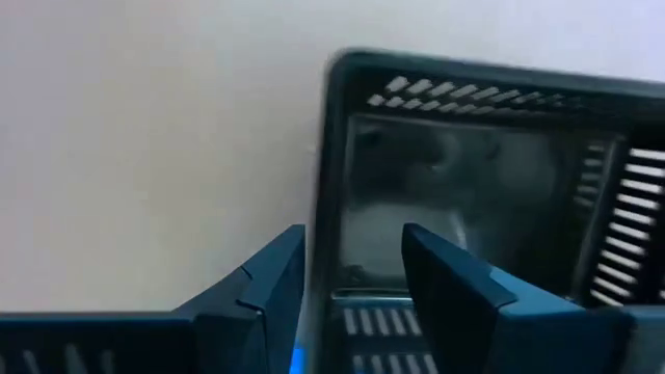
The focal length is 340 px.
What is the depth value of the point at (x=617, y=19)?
Around 14.0 cm.
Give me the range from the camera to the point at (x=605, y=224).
Roughly 15.0 cm.
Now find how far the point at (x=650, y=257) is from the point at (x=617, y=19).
Roughly 10.0 cm.
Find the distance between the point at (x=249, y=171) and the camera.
Somewhere near 14.6 cm.
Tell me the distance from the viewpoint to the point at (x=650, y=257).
13.7 cm or so.
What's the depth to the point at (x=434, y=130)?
Approximately 13.6 cm.
